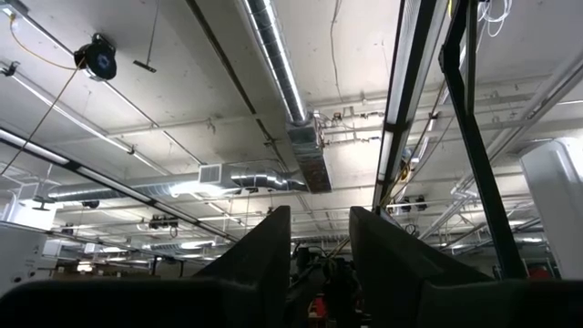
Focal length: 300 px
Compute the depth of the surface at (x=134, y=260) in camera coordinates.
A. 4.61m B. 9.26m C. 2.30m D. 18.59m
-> A
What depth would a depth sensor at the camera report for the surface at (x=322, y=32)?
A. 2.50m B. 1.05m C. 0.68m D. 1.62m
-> D
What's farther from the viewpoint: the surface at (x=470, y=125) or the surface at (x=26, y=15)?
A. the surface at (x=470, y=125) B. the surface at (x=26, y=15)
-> B
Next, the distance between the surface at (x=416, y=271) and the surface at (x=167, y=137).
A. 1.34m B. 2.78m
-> B
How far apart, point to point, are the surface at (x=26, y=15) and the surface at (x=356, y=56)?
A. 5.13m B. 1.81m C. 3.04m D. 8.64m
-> B
